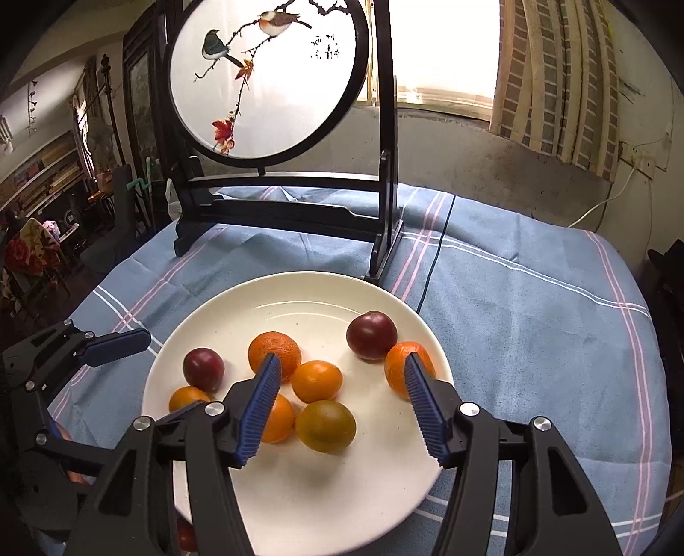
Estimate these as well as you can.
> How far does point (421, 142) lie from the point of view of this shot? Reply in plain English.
Roughly 31.5 inches from the viewpoint.
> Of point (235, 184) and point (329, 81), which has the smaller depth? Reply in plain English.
Point (329, 81) is closest.
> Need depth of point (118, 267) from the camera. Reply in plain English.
Somewhere near 14.2 inches.
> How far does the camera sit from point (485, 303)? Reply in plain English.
10.5 inches.
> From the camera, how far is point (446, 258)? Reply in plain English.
That's 12.9 inches.
